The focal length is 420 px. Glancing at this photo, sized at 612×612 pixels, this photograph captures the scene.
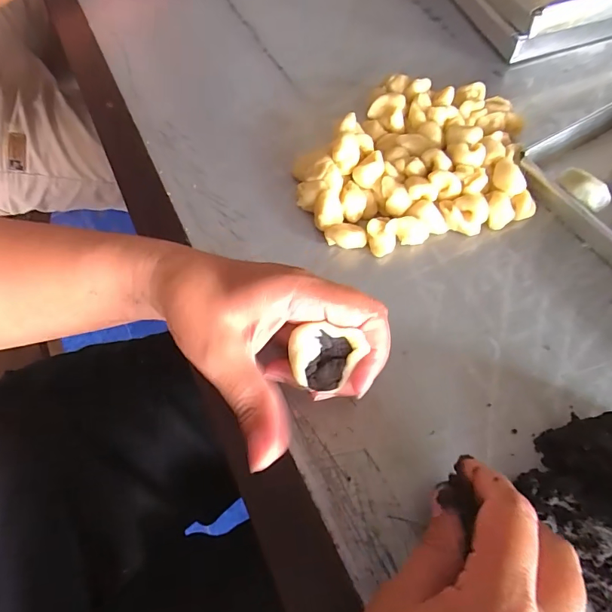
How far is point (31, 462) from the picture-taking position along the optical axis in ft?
1.111

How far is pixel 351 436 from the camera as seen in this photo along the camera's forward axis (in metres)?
0.264

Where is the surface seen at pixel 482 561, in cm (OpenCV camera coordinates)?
(6.9, 10.0, 16.4)

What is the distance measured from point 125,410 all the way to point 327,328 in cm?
24.7

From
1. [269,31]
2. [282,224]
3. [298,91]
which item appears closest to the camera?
[282,224]

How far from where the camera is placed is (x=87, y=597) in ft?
1.068

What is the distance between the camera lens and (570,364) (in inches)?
11.03

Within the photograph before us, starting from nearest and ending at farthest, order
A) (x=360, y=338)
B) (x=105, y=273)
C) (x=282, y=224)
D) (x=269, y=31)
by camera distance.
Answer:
(x=360, y=338) < (x=105, y=273) < (x=282, y=224) < (x=269, y=31)

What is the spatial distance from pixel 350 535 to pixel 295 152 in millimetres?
297

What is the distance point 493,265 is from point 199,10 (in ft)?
1.459

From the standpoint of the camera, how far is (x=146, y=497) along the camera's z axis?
14.52 inches

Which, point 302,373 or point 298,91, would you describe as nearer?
point 302,373

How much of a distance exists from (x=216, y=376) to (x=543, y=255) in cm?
25.9

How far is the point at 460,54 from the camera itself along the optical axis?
42.4cm

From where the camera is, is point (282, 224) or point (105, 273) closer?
point (105, 273)

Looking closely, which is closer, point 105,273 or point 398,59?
point 105,273

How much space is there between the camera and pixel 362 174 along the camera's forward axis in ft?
1.083

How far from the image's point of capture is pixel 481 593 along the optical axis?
0.154 m

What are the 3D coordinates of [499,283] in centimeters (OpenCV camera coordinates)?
(14.2, -1.7, 31.0)

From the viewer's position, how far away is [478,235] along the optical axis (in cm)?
33.0

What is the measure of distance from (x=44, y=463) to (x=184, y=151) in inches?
11.47

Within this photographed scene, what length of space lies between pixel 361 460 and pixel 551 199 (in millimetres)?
246

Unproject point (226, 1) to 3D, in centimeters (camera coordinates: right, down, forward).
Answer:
(-9.0, -34.4, 47.7)
